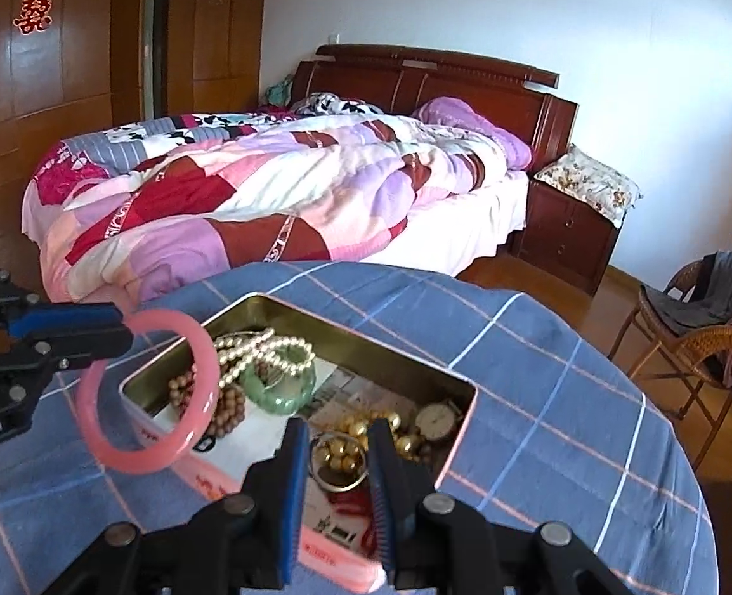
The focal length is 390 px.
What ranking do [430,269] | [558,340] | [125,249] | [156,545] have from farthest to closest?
1. [430,269]
2. [125,249]
3. [558,340]
4. [156,545]

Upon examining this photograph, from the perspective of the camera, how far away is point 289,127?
121.5cm

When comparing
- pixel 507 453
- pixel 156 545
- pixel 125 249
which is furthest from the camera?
pixel 125 249

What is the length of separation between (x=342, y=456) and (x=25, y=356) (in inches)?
7.27

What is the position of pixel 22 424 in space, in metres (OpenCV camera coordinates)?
(-0.123, 0.043, 0.093)

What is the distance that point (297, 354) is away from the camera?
28.0cm

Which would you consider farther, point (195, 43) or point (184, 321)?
point (195, 43)

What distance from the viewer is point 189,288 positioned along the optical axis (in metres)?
0.371

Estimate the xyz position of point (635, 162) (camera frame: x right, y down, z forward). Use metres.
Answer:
(1.509, -0.781, 1.686)

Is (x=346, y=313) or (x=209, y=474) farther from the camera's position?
(x=346, y=313)

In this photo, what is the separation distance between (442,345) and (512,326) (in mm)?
88

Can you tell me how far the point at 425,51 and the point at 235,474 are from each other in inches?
101.98

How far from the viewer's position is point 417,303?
39.1cm

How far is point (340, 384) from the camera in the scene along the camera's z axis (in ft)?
0.976

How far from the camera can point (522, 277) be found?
1863 millimetres

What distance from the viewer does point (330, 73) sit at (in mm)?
2511

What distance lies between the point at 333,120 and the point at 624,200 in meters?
1.421

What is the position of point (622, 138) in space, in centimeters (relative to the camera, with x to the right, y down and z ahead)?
(143.7, -90.7, 168.6)

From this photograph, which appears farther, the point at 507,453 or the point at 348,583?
the point at 507,453

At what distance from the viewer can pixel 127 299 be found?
58.3cm

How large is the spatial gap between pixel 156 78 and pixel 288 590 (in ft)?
11.229

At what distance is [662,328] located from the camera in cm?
83.4

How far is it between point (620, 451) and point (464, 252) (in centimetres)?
118.2
